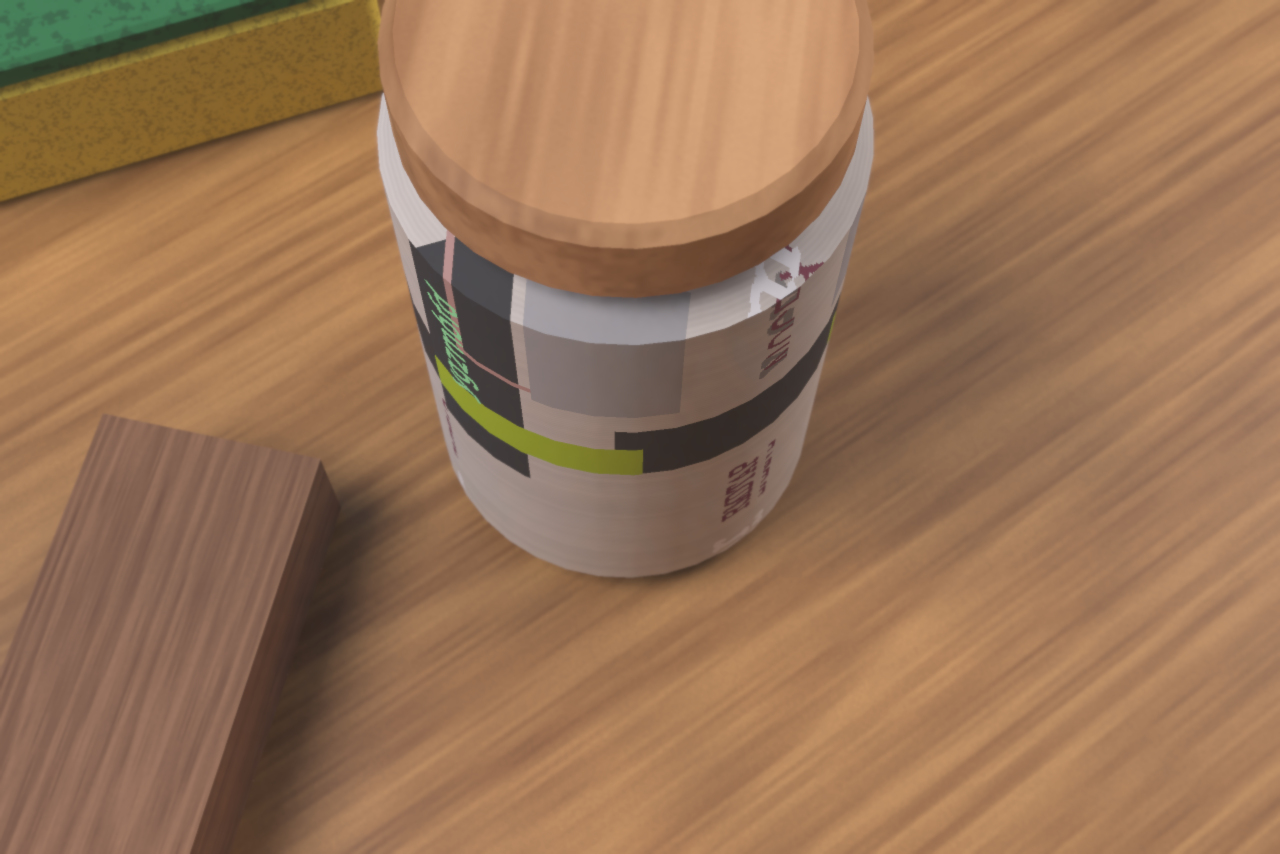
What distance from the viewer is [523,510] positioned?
253mm

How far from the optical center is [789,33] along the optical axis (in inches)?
7.39

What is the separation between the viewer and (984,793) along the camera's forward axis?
0.854ft

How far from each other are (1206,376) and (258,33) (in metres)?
0.183

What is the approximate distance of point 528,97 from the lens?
184mm

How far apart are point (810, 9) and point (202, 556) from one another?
0.426ft

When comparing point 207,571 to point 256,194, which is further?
point 256,194

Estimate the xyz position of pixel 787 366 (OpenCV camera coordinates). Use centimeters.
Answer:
(2.0, -0.8, 21.8)

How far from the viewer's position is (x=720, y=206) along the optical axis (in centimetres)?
17.8

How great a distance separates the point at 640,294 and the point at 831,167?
0.026m

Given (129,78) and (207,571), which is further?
(129,78)

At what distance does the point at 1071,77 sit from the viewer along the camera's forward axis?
1.051 feet

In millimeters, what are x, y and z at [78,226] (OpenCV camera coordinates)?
(-106, -38, 303)

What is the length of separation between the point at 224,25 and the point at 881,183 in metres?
0.125

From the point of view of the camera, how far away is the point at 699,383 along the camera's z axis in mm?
206

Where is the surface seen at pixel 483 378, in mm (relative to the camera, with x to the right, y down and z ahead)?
(-21, -7, 215)

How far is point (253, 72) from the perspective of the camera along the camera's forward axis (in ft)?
0.974

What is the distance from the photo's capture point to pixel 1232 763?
26.3 centimetres

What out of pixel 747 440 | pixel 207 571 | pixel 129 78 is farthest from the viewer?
pixel 129 78

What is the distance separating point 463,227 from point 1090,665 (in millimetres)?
142

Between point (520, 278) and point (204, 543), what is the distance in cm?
9.0

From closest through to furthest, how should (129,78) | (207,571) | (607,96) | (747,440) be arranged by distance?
(607,96), (747,440), (207,571), (129,78)
